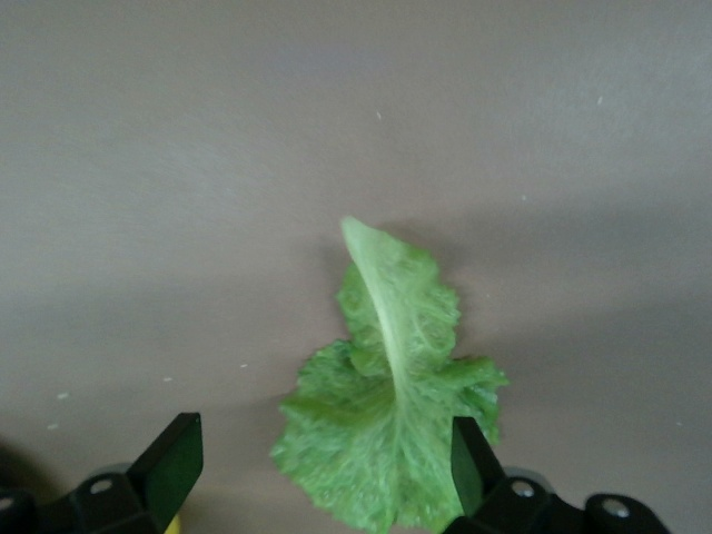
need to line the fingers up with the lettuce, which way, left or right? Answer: right
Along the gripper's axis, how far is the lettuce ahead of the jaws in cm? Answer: 4.6
